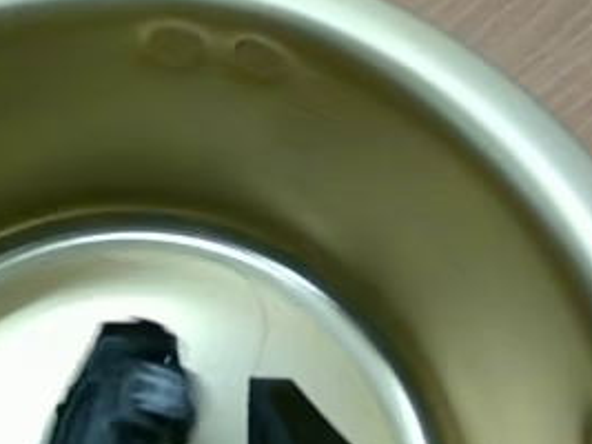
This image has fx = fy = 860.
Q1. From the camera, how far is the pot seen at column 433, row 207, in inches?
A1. 5.5 in

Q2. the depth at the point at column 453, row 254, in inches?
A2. 5.5 in

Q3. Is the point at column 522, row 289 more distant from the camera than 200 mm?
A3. No

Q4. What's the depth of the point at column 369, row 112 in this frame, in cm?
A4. 13.7 cm

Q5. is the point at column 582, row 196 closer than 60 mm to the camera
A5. No

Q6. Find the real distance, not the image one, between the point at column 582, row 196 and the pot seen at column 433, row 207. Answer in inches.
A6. 1.0 in

